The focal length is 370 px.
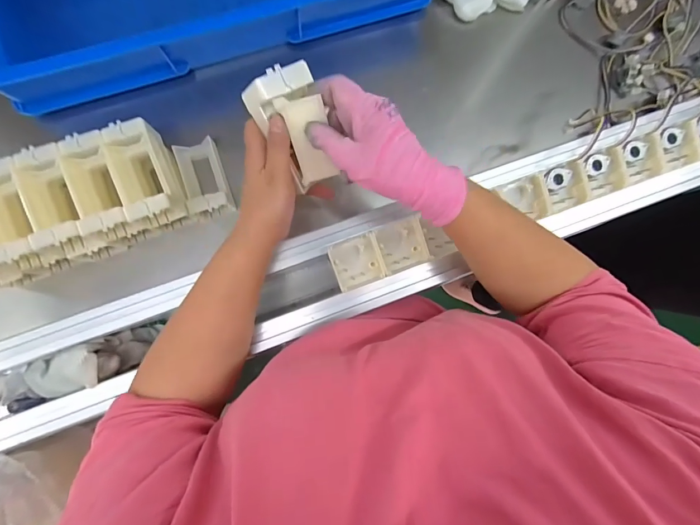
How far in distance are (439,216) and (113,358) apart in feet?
1.211

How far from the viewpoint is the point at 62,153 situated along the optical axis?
423 millimetres

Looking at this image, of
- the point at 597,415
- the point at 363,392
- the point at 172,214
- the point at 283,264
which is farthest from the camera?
the point at 172,214

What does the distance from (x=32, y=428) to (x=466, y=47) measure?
0.821 meters

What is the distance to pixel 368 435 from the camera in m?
0.217

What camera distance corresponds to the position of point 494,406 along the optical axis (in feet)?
0.701

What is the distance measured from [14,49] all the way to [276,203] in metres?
0.536

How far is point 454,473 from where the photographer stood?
7.63 inches

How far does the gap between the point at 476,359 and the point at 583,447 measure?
0.075m

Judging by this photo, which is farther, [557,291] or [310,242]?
[310,242]

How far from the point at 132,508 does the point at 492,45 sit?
78.8 centimetres

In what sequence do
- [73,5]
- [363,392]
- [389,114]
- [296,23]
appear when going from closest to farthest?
[363,392] → [389,114] → [296,23] → [73,5]

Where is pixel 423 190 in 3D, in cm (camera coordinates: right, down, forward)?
(6.2, -6.0, 30.3)

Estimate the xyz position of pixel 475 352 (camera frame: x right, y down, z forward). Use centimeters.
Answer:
(8.7, 6.2, 25.0)

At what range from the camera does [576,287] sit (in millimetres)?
310

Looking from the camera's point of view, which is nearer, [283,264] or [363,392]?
[363,392]

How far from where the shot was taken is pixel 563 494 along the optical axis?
0.170 meters

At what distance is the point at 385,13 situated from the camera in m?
0.553

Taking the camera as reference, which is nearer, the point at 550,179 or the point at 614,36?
the point at 550,179

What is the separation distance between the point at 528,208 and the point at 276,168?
0.939 feet

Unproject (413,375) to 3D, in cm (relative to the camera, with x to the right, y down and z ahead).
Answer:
(4.3, 7.6, 24.7)

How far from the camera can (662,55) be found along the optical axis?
1.837 ft

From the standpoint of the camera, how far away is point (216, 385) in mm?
314
